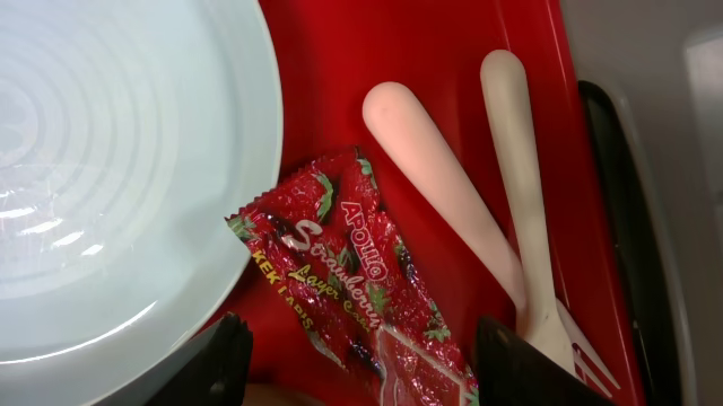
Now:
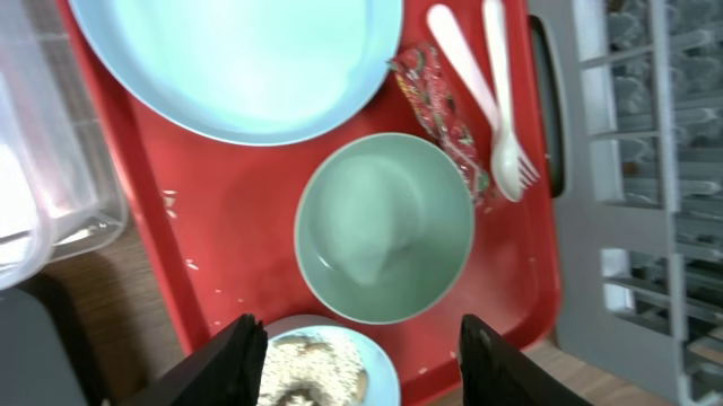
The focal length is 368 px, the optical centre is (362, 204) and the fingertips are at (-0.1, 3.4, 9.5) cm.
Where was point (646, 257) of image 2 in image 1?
out of view
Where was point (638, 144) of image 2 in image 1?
out of view
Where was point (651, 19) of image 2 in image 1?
out of view
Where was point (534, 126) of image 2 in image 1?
[606, 283]
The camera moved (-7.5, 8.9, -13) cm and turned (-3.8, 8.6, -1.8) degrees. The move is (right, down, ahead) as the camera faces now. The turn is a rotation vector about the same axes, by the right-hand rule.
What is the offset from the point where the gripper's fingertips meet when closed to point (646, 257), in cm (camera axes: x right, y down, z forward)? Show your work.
In image 1: out of view, so can't triangulate
Depth ≈ 26.3 cm
Right of the camera ≈ 20.6 cm
Down from the camera ≈ 3.9 cm
From the fingertips = (right, down, depth) - fingertips = (20.6, 3.9, 26.3) - (-0.1, 3.4, 9.5) = (20.7, 0.5, 16.8) cm
Would closing now pinch that exact spot? no
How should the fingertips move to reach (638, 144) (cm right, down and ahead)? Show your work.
In image 1: out of view, so can't triangulate
Depth ≈ 24.5 cm
Right of the camera ≈ 18.7 cm
Down from the camera ≈ -4.0 cm
From the fingertips = (right, down, depth) - fingertips = (18.7, -4.0, 24.5) - (-0.1, 3.4, 9.5) = (18.8, -7.4, 15.0) cm
Would closing now pinch that exact spot? no
